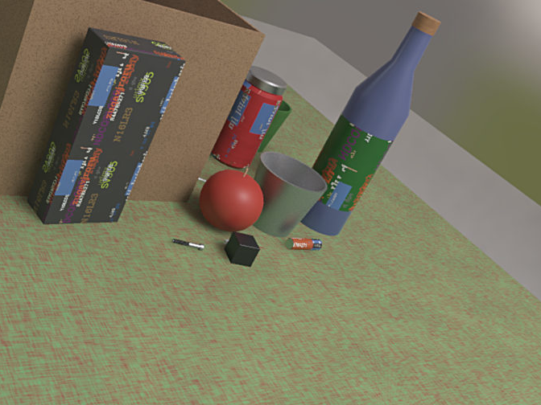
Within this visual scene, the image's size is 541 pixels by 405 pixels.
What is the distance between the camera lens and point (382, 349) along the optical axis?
75.5 centimetres

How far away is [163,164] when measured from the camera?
2.560 feet

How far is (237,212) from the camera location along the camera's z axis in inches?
30.87

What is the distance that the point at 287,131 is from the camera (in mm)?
1254

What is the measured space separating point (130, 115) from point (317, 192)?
27.3cm

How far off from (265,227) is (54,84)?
325mm

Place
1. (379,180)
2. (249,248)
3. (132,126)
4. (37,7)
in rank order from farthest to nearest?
(379,180) → (249,248) → (132,126) → (37,7)

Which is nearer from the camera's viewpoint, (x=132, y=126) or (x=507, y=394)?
(x=132, y=126)

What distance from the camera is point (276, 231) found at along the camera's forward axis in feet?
2.832

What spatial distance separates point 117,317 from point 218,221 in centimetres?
22.0

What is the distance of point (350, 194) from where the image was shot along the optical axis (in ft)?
3.012

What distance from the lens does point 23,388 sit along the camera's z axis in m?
0.485

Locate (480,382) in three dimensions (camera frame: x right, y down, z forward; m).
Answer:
(0.231, 0.198, 0.790)

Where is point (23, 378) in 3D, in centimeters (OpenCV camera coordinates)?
(-17.5, 12.5, 49.3)

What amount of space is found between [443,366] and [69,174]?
0.449 meters

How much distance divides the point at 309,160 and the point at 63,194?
58.0 cm

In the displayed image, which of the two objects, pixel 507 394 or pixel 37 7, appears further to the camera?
pixel 507 394

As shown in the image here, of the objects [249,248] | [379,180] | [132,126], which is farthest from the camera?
[379,180]

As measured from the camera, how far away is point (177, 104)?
2.430ft

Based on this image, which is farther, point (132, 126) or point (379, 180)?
point (379, 180)

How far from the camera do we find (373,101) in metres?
0.867

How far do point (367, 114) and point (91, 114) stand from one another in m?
0.376

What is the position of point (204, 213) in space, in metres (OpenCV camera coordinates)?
(-0.076, 0.012, 0.803)
